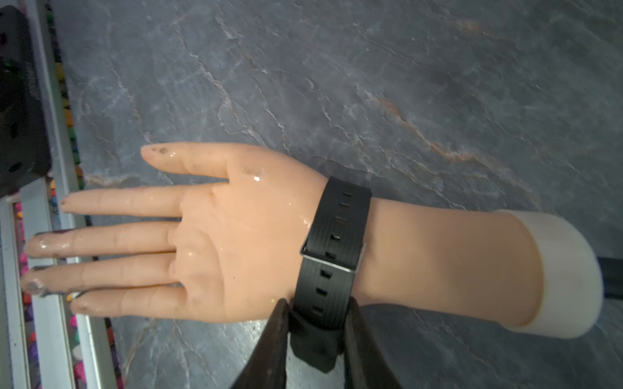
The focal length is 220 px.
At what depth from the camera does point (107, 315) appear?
12.2cm

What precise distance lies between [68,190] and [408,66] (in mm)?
295

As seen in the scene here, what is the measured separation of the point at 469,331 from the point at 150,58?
32.2 cm

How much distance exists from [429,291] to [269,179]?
3.27 inches

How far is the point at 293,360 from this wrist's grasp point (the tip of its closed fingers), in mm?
63

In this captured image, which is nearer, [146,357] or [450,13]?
[146,357]

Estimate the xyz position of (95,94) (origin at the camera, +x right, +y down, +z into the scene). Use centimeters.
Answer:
(-20.0, -8.1, 20.0)

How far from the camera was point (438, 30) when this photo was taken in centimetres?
18.4

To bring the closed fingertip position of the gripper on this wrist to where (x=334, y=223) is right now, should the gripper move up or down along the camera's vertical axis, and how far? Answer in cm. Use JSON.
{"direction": "up", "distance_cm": 3.8}

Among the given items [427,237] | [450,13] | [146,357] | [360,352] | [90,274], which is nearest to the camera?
[360,352]

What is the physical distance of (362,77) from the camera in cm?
17.9

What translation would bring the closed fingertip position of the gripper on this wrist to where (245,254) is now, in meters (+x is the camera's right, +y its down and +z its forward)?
(-0.033, -0.022, 0.009)

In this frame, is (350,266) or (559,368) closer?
(350,266)

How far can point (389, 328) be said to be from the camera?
0.13 meters

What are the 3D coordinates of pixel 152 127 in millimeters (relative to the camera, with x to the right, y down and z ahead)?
(-138, -50, 186)

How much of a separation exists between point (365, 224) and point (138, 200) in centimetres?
12.3

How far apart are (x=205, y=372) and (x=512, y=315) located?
0.17 m

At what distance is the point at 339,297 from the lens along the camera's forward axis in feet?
0.27

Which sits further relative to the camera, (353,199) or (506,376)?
(506,376)

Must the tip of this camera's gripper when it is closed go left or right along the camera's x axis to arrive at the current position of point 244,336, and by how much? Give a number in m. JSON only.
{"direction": "left", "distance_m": 0.045}

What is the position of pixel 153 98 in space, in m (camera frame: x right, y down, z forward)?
(-0.141, -0.076, 0.193)

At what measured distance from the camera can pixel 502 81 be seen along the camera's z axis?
167mm

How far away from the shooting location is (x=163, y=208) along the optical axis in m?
0.12

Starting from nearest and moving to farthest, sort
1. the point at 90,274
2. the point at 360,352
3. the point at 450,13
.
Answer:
the point at 360,352, the point at 90,274, the point at 450,13

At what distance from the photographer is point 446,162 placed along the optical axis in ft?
0.51

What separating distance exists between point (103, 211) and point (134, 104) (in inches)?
4.51

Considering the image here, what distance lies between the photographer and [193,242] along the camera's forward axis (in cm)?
11.3
